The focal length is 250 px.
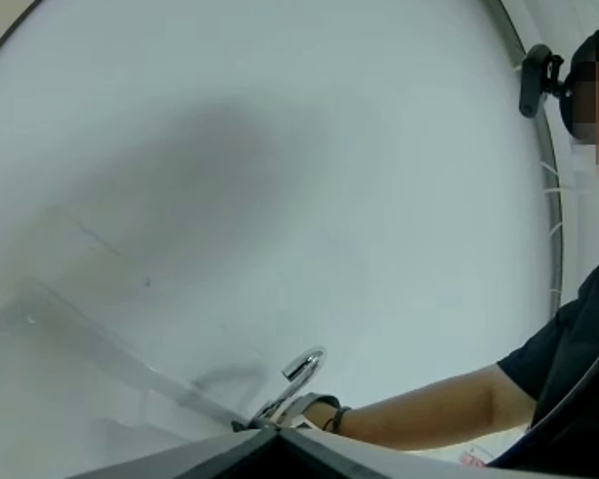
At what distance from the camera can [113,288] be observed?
345 millimetres

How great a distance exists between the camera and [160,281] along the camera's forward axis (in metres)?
0.385

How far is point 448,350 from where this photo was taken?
0.831 meters

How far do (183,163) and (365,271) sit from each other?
44.5 cm

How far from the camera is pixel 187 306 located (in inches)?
16.00

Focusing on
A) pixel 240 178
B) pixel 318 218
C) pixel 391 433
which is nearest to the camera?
pixel 391 433

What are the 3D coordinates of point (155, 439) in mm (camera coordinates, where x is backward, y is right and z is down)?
(-268, -225, 300)

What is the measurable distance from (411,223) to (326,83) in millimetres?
395

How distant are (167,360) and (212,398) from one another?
5.11 inches

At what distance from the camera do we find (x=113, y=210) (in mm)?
348

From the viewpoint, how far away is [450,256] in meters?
0.771

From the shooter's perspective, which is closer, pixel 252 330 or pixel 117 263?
pixel 117 263

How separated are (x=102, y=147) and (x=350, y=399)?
800 millimetres

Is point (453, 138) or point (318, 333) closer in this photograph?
point (318, 333)

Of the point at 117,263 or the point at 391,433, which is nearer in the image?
the point at 391,433

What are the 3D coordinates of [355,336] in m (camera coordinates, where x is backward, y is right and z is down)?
(-0.590, 0.144, 0.238)

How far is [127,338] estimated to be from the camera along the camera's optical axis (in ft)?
1.154

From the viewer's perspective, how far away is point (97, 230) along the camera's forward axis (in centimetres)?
33.4

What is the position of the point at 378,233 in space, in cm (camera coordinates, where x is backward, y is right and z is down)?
(-60.7, 18.9, -1.8)

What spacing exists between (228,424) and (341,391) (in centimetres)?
31.7

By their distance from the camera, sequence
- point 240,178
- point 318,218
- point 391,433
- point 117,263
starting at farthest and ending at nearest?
point 318,218 > point 240,178 > point 117,263 > point 391,433

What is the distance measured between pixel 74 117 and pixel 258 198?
341 mm

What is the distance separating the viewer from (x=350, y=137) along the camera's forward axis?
557 millimetres
